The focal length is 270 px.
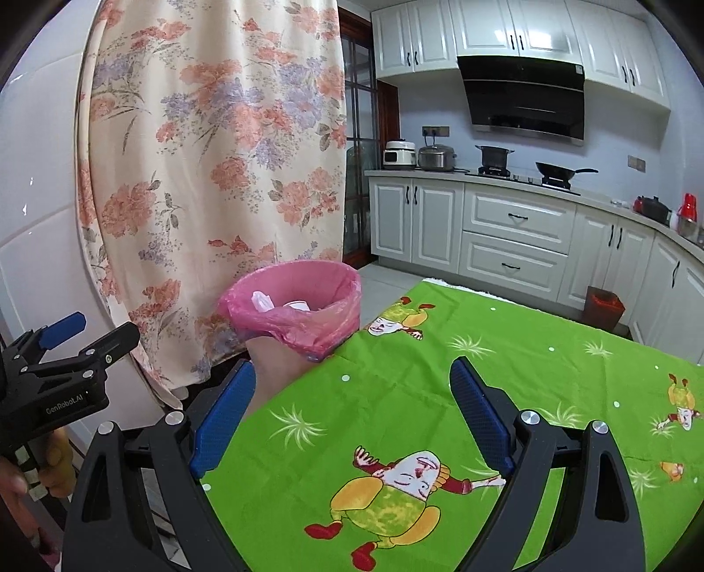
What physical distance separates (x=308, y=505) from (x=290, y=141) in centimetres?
68.9

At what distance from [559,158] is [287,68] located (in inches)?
77.21

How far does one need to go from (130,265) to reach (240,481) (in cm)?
40.2

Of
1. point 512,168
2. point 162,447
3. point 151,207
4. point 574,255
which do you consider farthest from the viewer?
point 512,168

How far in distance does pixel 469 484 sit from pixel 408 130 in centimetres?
257.1

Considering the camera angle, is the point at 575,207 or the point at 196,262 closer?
the point at 196,262

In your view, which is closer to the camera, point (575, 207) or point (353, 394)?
point (353, 394)

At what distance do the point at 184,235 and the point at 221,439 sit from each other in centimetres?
50.8

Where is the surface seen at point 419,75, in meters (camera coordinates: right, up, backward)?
(0.520, 1.689, -1.576)

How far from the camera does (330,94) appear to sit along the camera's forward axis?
60.9 centimetres

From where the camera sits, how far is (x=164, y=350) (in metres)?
0.439

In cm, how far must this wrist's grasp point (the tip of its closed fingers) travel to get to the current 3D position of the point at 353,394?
22.4

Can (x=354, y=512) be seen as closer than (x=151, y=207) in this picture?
Yes

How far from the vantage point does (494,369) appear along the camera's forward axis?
34.2cm

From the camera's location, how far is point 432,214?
176.2cm

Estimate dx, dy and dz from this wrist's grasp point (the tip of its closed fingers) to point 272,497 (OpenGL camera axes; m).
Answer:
(-0.082, -0.171, -0.075)

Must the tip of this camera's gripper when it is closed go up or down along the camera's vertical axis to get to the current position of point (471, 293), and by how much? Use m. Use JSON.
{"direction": "up", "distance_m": 0.032}

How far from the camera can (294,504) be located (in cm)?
20.0

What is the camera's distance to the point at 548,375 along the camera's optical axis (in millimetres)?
309

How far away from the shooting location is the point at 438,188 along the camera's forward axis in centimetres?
165.8

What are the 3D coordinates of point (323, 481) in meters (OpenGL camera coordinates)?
(-0.031, -0.193, -0.225)

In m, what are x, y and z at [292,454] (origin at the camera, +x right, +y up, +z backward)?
(-0.067, -0.180, -0.255)

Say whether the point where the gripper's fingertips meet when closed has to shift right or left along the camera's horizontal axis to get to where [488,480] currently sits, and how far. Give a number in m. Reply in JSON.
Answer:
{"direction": "right", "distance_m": 0.136}

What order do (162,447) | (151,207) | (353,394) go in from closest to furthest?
(162,447)
(353,394)
(151,207)

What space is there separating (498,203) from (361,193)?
3.918 feet

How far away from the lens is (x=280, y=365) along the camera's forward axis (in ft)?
1.327

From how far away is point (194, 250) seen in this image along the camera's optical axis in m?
0.485
